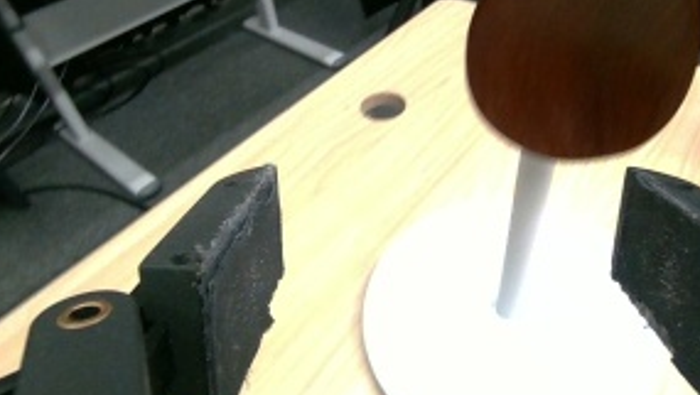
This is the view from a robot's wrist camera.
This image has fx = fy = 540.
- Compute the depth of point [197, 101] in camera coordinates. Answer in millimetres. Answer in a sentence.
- The depth of point [197, 101] is 1866mm.
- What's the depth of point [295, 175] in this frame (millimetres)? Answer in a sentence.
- Along the camera's viewing axis, point [295, 175] is 517mm out.
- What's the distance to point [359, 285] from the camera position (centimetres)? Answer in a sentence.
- The depth of point [359, 285] is 41.9cm.
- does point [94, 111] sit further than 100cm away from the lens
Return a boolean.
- true
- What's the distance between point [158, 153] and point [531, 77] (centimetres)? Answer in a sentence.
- Measured point to point, point [158, 153] and point [531, 77] are 164.1cm apart.
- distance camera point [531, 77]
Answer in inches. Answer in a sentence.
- The z-distance from the camera to point [531, 77] is 7.7in.
